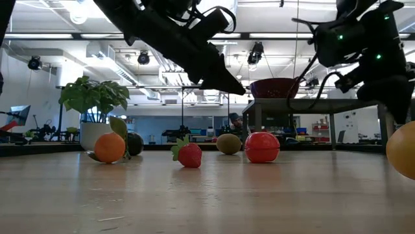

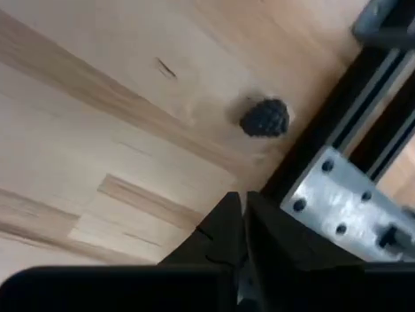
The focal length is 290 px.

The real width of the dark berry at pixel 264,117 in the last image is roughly 1.1 inches.
